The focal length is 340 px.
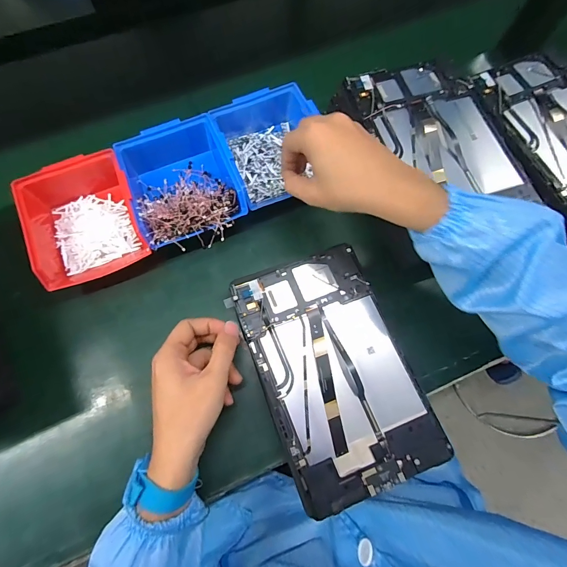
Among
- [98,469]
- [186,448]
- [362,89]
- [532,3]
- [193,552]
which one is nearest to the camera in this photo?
[186,448]

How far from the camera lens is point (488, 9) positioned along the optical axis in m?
0.605

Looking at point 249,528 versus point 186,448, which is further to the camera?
point 249,528

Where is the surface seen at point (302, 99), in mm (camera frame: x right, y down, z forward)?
(22, -232, 409)

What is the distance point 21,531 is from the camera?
12.72 inches

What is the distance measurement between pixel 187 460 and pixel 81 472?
5.97 inches

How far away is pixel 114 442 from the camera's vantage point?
35.6cm

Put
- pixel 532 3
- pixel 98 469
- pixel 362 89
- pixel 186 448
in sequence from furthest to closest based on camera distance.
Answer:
pixel 532 3 → pixel 362 89 → pixel 98 469 → pixel 186 448

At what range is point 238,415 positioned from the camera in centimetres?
37.2

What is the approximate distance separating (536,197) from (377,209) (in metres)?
0.216

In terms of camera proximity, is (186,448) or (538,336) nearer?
(186,448)

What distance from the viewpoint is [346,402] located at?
14.17 inches

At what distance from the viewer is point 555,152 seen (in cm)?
42.5

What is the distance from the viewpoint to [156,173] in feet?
1.400

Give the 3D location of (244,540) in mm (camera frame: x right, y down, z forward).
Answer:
(-53, 327, 450)

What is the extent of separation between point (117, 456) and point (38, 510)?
83mm

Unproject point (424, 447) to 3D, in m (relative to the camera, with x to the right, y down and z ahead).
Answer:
(0.135, 0.158, 0.350)

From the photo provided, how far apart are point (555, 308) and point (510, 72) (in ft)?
1.179

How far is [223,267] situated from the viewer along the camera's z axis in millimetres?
411

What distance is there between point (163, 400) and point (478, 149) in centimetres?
43.1

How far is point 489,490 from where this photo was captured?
1.056 m

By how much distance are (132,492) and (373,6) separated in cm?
103.4

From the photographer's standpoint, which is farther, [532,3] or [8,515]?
[532,3]
